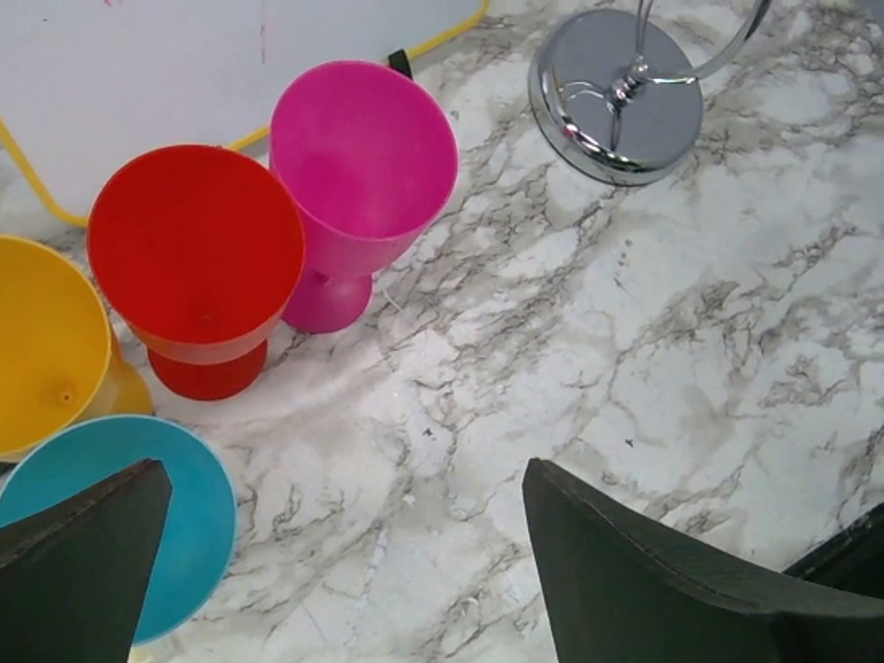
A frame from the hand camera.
> Reading across the image the way English is read, which one comes later, the magenta cup at (361, 161) or the red cup at (195, 258)?
the magenta cup
> Which vertical line of a 3x3 composition grid lies closer to the red cup at (195, 258): right or left?
left
